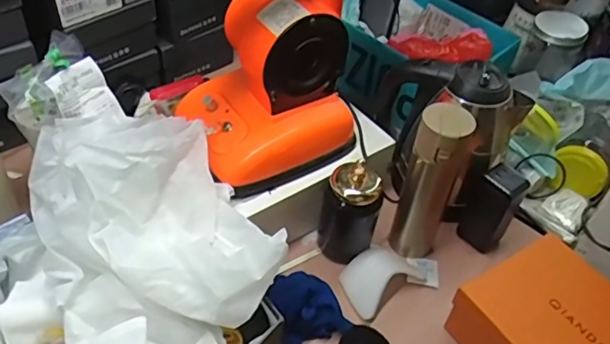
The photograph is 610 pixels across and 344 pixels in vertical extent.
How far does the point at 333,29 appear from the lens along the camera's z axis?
66.6 cm

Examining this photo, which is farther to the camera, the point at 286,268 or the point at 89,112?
the point at 286,268

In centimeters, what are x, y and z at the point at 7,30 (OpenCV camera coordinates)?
(-40.7, -19.4, 75.8)

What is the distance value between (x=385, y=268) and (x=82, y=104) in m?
0.441

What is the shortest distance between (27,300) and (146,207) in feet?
0.570

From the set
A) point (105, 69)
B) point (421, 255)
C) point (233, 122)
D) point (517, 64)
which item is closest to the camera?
point (233, 122)

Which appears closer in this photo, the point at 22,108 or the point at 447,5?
the point at 22,108

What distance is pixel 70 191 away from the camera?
61.8cm

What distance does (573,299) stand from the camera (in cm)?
64.8

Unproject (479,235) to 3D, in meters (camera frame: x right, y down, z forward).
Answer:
(0.264, 0.095, 0.837)

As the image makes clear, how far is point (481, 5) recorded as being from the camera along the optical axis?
1.013 meters

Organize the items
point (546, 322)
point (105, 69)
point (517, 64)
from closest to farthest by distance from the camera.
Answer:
point (546, 322)
point (105, 69)
point (517, 64)

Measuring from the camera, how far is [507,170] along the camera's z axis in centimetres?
74.4

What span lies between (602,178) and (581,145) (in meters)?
0.059

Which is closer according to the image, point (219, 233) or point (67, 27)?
point (219, 233)

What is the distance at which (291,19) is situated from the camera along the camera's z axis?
0.641m

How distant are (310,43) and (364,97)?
0.365m

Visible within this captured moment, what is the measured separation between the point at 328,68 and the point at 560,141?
0.435m

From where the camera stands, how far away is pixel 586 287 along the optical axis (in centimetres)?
65.9

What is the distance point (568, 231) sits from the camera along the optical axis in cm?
83.2

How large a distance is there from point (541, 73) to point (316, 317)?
2.124 ft

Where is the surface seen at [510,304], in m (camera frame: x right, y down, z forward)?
(0.241, 0.155, 0.648)

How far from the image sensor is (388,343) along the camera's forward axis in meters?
0.677
